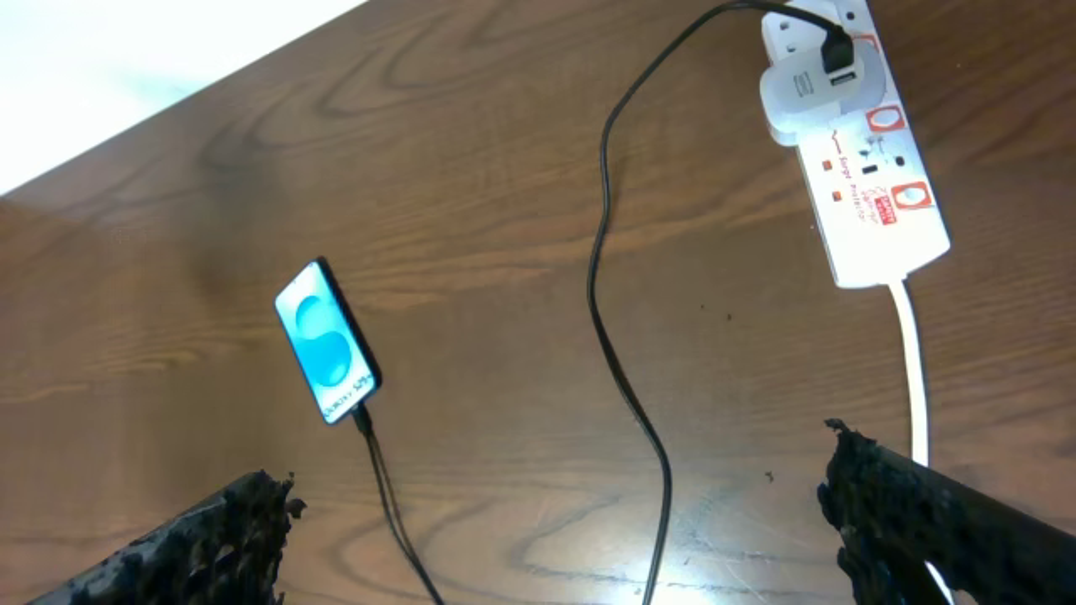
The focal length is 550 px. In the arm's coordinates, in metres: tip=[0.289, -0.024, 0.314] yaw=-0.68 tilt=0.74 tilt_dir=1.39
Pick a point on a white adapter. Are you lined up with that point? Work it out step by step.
White adapter: at (834, 111)
Going straight down, the gripper lands at: (717, 434)
Error right in the picture ≈ 0.088 m
Error up in the picture ≈ 0.198 m
Picture right, in the arm's axes = (cos(yaw), sin(yaw)) = (cos(-0.68), sin(-0.68)) = (0.778, -0.629)
Picture up, in the arm's axes = (-sin(yaw), cos(yaw)) = (0.629, 0.778)
Move = error right × picture right + error up × picture up = 0.088 × (0.778, -0.629) + 0.198 × (0.629, 0.778) = (0.193, 0.099) m
New position = tip + move = (0.289, -0.024) + (0.193, 0.099) = (0.482, 0.075) m
Distance to move = √(0.193² + 0.099²) = 0.217 m
Lined up (within 0.02 m)? 0.217 ≥ 0.02, so no
